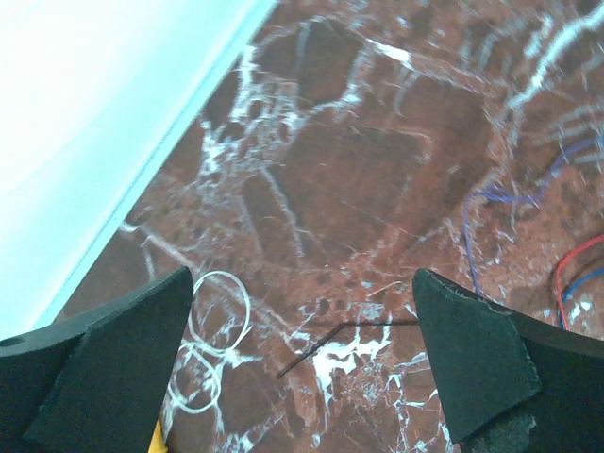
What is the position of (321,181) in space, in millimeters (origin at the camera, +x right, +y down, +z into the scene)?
(17, -44, 354)

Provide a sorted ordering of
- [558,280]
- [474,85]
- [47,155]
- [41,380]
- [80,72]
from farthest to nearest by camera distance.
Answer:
1. [47,155]
2. [80,72]
3. [474,85]
4. [558,280]
5. [41,380]

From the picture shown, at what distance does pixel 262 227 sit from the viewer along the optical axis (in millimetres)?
370

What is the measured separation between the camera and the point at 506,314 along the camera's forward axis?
0.306 ft

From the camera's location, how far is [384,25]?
0.351 m

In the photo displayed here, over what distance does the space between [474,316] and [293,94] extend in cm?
33.0

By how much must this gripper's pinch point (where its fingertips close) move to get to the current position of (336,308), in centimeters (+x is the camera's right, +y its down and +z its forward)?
(3.6, 5.4, 18.1)

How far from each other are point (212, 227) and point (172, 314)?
10.77 inches

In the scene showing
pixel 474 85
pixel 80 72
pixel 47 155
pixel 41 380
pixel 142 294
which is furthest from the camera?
pixel 47 155

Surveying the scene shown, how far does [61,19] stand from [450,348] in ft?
1.252

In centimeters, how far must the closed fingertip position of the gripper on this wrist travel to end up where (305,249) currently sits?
20.0

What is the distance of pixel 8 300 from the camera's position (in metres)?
0.436

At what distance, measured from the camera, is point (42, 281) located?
17.73 inches

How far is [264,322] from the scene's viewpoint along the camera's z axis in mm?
355

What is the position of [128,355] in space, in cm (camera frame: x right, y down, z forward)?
(-4.5, 3.3, 9.5)

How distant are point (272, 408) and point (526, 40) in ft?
1.270

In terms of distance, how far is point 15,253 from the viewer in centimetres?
40.6

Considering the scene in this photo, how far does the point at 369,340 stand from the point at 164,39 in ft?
1.178

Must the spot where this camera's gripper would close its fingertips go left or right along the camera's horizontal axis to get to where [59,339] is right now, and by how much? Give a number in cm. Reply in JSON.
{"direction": "left", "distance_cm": 4.4}

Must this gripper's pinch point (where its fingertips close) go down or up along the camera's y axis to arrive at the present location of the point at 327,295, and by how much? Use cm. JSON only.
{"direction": "down", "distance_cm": 4.4}

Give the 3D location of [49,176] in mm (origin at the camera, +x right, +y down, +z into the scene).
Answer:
(-265, -53, 381)

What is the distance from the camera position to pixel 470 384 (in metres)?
0.098

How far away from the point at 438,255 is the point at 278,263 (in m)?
0.146

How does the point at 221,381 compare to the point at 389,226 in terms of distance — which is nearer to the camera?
the point at 389,226

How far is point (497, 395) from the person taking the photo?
84 mm

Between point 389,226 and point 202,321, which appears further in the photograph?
point 202,321

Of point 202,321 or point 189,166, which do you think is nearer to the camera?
point 202,321
